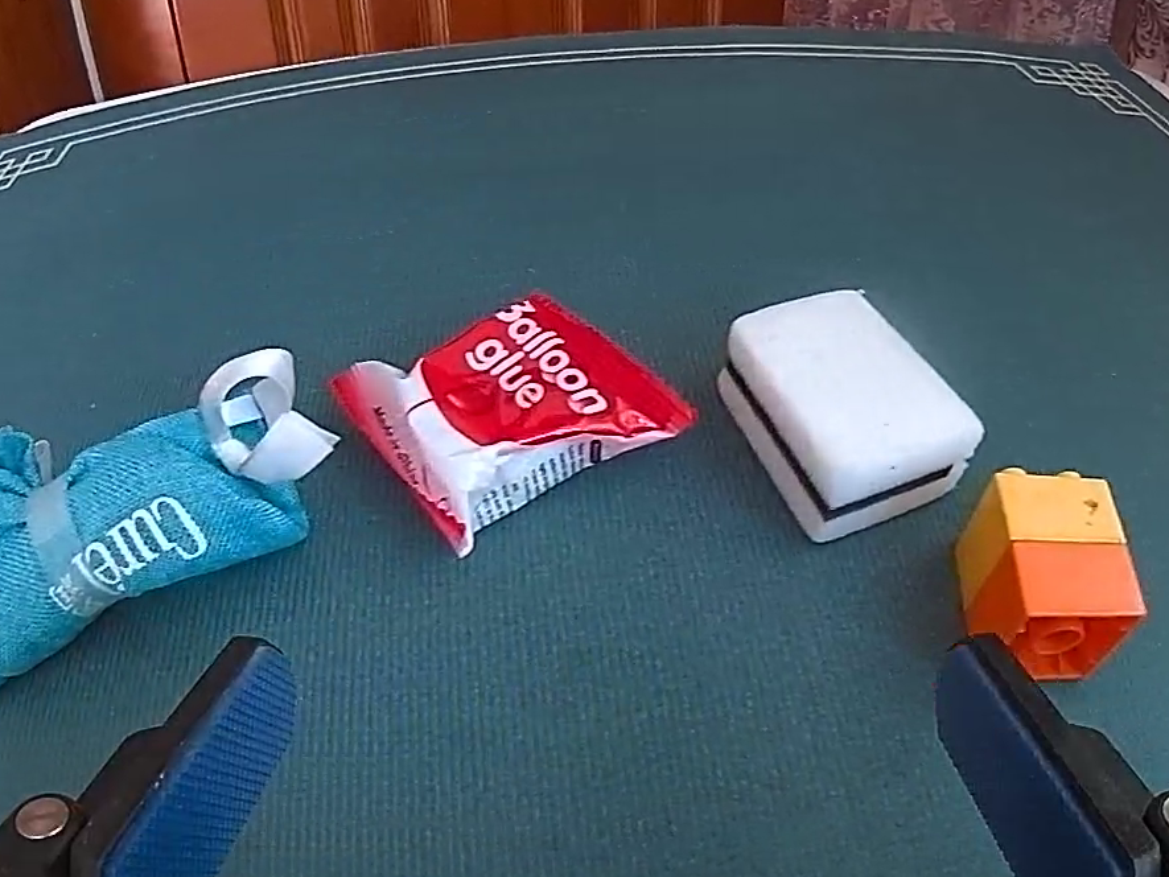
Operator: Suppose a sheet of paper hides the photo's left half. Would most of the blue cloth pouch located at <177, 497> be hidden?
Robot: yes
Operator: If the orange-and-yellow toy brick located at <1050, 587> and the white sponge block located at <860, 431> are sorted by x with reverse=True, which ends up last, the white sponge block located at <860, 431> or the orange-and-yellow toy brick located at <1050, 587>?
Robot: the white sponge block
Operator: Sweeping a sheet leftward across the whole view, which ends up covered first: the blue cloth pouch located at <177, 497> or the red balloon-glue packet located at <522, 402>?
Robot: the red balloon-glue packet
Operator: A person facing toward the camera: which side of the orange-and-yellow toy brick located at <1050, 587> is the red balloon-glue packet located at <522, 402> on for them, left or right?
Robot: right
